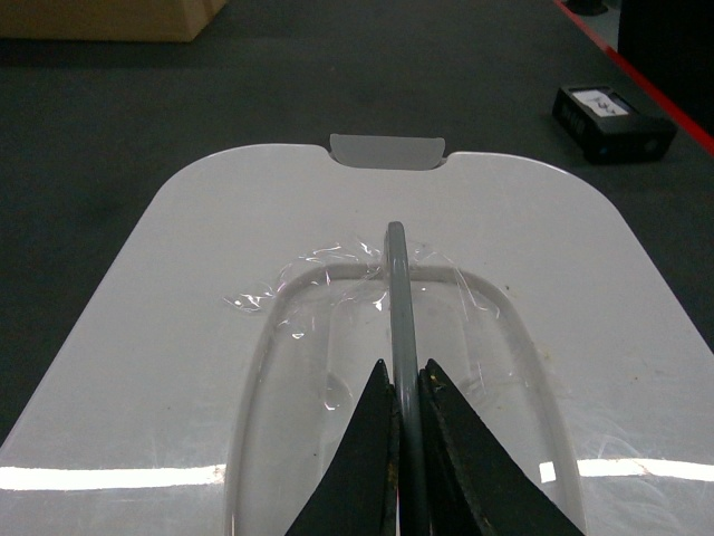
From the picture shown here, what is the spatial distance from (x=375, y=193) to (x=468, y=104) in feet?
1.73

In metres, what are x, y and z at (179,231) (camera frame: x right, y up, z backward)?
(-0.077, 0.019, -0.185)

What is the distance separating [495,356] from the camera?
5.89 inches

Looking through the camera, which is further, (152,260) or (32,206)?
(32,206)

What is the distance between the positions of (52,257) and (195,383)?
38.4 cm

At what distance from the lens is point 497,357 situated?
14.9cm

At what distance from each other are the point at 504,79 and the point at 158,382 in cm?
74.5

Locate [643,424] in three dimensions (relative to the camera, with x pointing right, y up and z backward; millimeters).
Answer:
(80, -42, -130)

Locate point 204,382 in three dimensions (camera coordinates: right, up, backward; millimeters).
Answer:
(-49, -31, -136)

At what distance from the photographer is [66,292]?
40.6 cm

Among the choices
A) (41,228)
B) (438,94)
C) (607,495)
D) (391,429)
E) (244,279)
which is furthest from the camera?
(438,94)

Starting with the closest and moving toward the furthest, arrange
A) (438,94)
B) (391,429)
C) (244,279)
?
1. (391,429)
2. (244,279)
3. (438,94)

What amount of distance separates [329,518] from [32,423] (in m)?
0.11

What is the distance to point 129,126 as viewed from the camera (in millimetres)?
605

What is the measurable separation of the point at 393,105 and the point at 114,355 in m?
0.60

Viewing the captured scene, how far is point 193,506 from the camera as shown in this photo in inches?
4.32

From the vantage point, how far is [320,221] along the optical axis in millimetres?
193

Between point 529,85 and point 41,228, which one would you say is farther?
point 529,85

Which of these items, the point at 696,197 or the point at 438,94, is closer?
the point at 696,197

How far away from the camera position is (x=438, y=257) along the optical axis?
0.18 m

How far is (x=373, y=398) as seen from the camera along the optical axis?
0.282 feet

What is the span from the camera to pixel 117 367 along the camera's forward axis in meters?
0.14

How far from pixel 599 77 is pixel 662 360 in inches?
30.52
